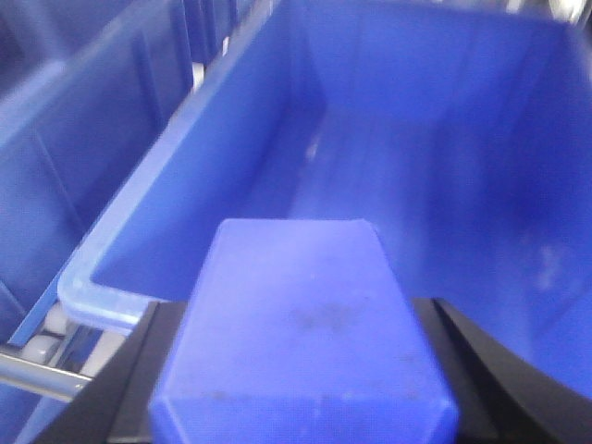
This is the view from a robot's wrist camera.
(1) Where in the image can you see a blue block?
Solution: [302, 324]
